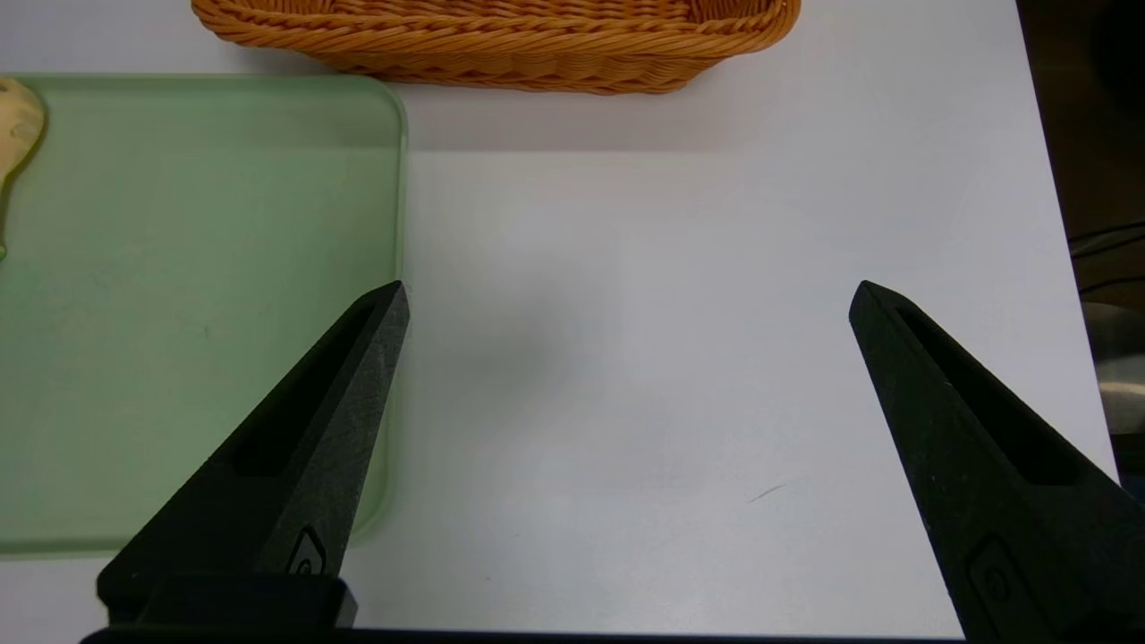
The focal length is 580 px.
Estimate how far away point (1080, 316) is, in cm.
35.4
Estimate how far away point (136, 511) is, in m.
0.298
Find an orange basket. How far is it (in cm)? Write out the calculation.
Location: (574, 46)
Endpoints: (260, 46), (766, 46)
Span in the image = 766 − 260 = 506 px
Physical span ≈ 24.7 cm
Distance = focal length × physical span / span in the image = 580 × 24.7 / 506 = 28.3 cm
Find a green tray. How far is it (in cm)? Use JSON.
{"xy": [204, 204], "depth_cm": 34.0}
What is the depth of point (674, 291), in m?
0.343
